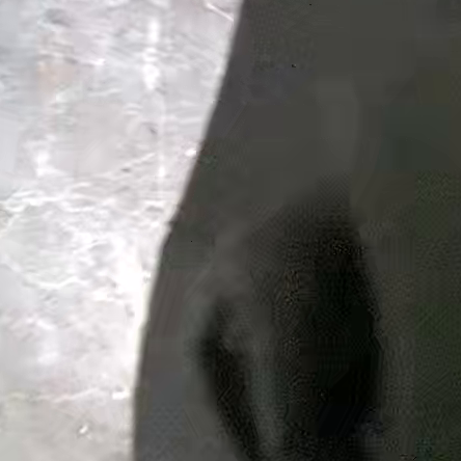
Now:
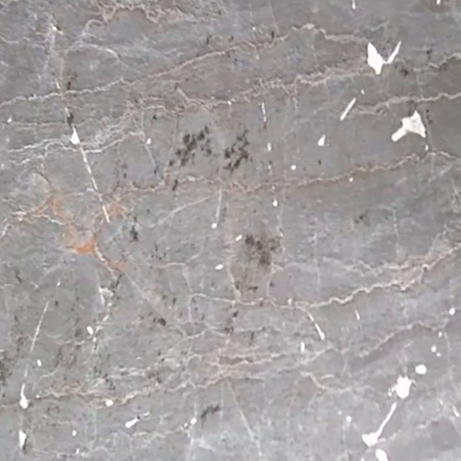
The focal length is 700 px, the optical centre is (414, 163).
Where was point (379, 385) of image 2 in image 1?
out of view
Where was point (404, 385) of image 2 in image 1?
out of view
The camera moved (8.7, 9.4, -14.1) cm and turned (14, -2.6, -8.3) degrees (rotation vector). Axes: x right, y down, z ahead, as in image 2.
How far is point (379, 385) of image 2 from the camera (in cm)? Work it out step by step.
In image 1: out of view, so can't triangulate
Estimated depth ≈ 20.6 cm
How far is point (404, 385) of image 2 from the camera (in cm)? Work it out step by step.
In image 1: out of view, so can't triangulate
Estimated depth ≈ 20.3 cm
